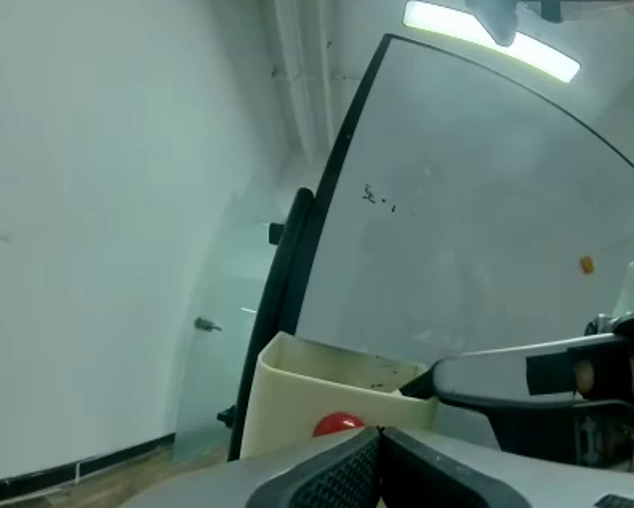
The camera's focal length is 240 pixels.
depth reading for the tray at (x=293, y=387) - 0.12 m
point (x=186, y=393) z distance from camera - 1.67 m
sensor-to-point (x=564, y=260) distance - 0.26 m
